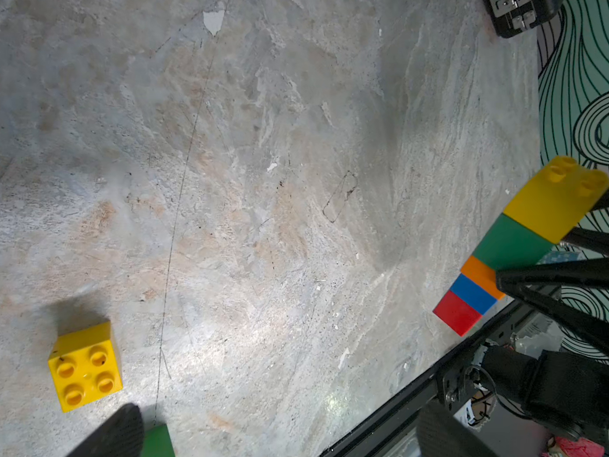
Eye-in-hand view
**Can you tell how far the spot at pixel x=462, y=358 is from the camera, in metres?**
The spot at pixel x=462, y=358 sits about 0.438 metres away.

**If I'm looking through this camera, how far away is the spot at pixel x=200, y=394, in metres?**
I'd estimate 0.236 metres.

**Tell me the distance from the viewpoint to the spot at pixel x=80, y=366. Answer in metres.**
Approximately 0.157 metres.

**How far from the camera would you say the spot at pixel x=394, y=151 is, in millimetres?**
I'd say 357 millimetres.

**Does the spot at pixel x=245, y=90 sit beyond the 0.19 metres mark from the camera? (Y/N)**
Y

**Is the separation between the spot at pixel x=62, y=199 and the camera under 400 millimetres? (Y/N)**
Y

